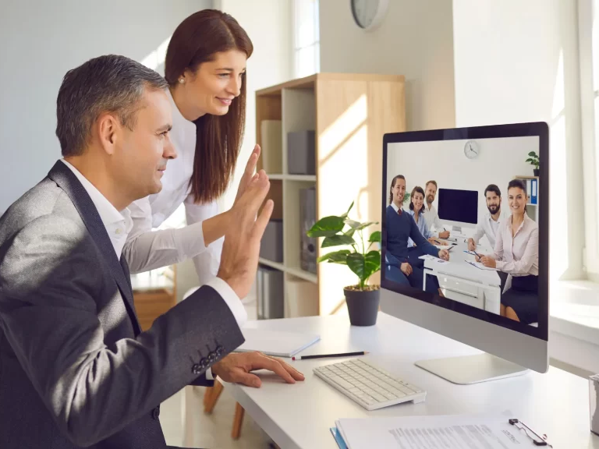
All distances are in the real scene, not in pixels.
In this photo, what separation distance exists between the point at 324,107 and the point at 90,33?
2982mm

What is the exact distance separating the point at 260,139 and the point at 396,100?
74 cm

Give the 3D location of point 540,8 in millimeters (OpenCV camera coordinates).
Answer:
(845, -761, 2462)

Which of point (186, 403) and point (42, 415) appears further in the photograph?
point (186, 403)

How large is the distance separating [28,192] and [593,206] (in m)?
2.03

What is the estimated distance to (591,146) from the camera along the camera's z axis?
97.1 inches

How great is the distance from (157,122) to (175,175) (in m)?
1.03

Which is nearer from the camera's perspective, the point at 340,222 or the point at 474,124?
the point at 340,222

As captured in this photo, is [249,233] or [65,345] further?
[249,233]

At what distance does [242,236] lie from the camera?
3.49 feet

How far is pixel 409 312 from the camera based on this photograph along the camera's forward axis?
164 cm

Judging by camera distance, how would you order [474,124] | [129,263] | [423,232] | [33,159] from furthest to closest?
[33,159]
[474,124]
[129,263]
[423,232]

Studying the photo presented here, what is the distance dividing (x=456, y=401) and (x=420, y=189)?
499 mm

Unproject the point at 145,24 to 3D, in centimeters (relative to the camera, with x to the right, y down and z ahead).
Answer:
(-116, -150, 511)

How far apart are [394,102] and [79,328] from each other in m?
2.05

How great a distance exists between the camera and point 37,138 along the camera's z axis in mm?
4890

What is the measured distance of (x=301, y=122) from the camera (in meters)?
3.01

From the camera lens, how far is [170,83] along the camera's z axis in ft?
6.97

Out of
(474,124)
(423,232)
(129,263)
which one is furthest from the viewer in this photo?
(474,124)

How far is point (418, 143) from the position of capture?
5.20ft

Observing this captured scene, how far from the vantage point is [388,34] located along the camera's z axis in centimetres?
288

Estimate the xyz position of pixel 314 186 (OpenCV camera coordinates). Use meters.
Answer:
(0.06, -0.16, 2.85)

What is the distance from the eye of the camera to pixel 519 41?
2.47 m
